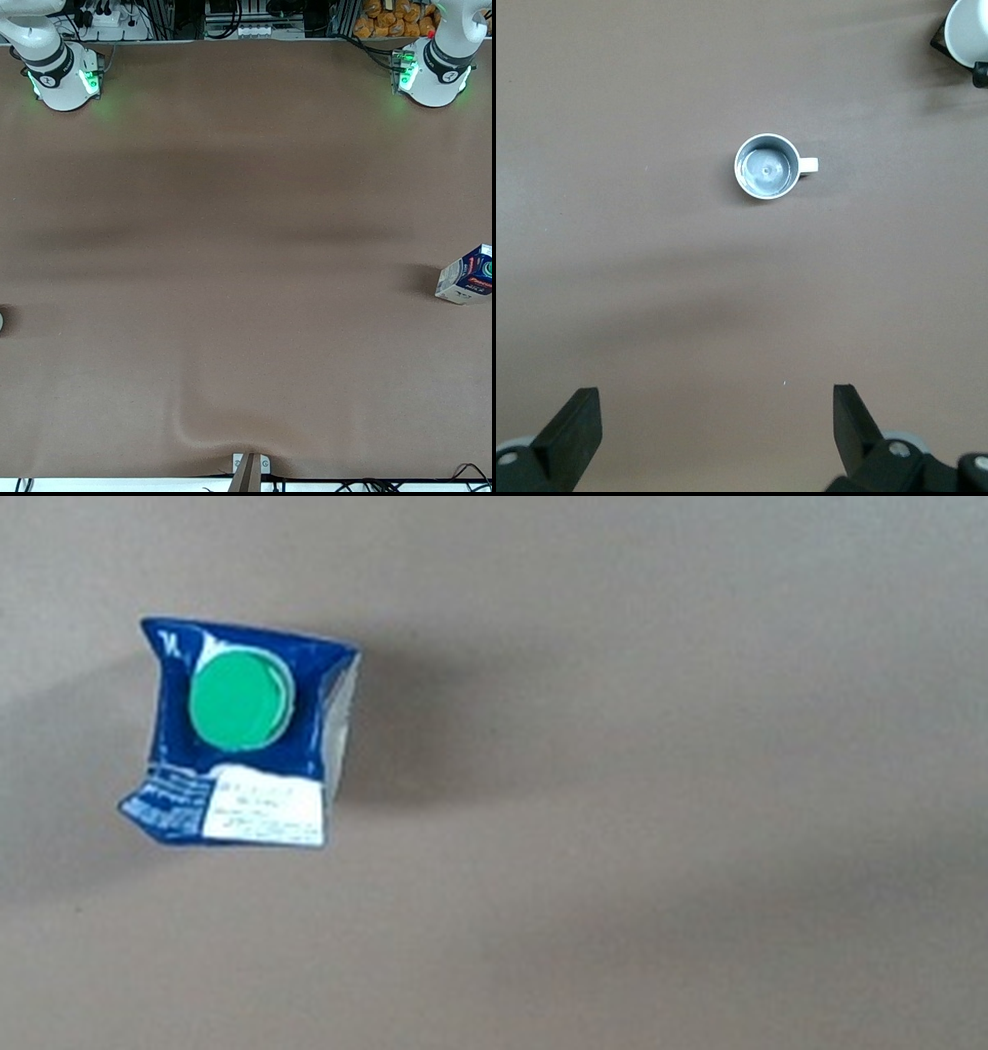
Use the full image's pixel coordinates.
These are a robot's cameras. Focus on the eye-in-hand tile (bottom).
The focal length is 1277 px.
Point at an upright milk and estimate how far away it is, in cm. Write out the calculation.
Position in the image: (237, 736)
Edge pixels: (229, 842), (252, 627)
Size in the image = sqrt((252 - 229)**2 + (842 - 627)**2) = 216 px
True size ~ 6.9 cm
Distance = focal length * true size / size in the image = 1277 * 6.9 / 216 = 40.8 cm
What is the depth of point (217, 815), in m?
0.405
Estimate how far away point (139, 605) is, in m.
0.586
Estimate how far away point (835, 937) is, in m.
0.622
